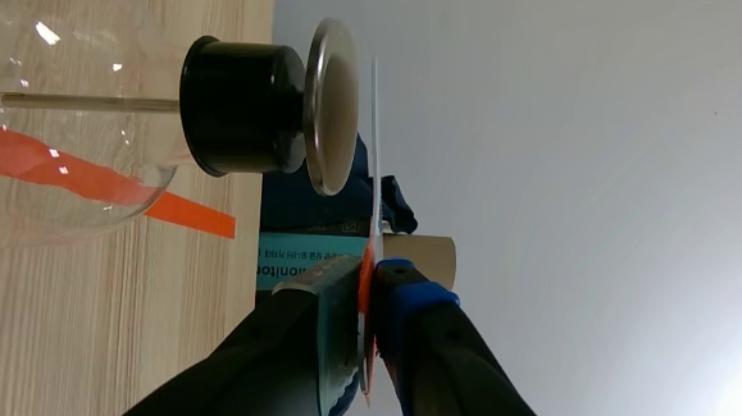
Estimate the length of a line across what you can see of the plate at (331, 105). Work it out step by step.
Actual size ≈ 4.7 cm
Opposite edges: (331, 18), (331, 195)
Size in pixels = 195 - 18 = 177 px
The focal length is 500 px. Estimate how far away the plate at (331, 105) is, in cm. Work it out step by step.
Depth = focal length × actual size / size in pixels = 500 × 4.7 / 177 = 13.3 cm
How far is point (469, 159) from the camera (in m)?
1.011
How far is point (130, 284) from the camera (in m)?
0.300
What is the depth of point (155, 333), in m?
0.329
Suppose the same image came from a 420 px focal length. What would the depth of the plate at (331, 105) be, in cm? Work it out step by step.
Depth = focal length × actual size / size in pixels = 420 × 4.7 / 177 = 11.2 cm
